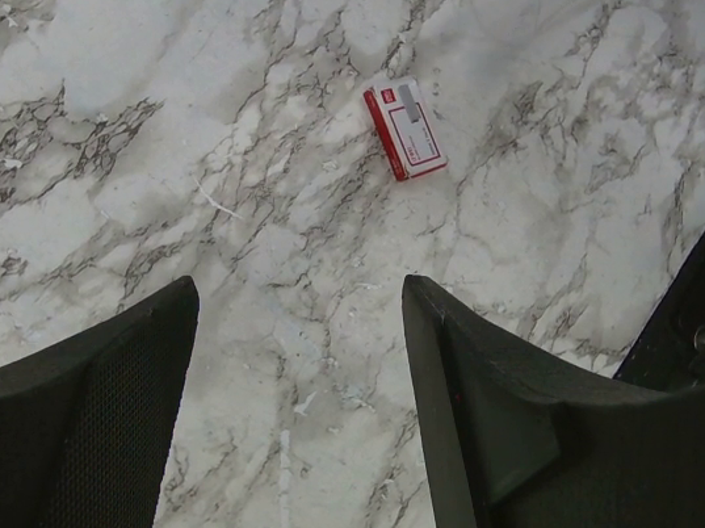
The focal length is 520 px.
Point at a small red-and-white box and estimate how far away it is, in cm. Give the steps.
Pixel: (397, 105)
Edge pixels: (388, 82), (424, 173)
Size in the image = √((424 - 388)² + (173 - 82)²) = 98 px
Physical size ≈ 7.0 cm
Depth = focal length · physical size / size in the image = 520 · 7.0 / 98 = 37.1 cm
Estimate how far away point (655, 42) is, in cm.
48.8
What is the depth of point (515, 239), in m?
0.396
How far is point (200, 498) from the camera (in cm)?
29.3
